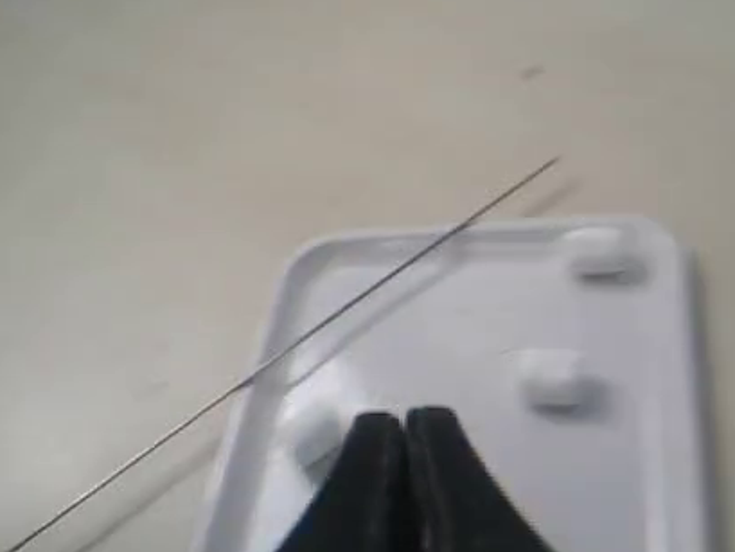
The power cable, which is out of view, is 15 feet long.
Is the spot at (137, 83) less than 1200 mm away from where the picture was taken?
yes

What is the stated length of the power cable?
15 feet.

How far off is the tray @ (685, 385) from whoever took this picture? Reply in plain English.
Roughly 379 mm.

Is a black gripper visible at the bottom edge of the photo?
Yes, it is.

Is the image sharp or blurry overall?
Blurry overall.

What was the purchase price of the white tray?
The price of the tray cannot be determined from the photo.

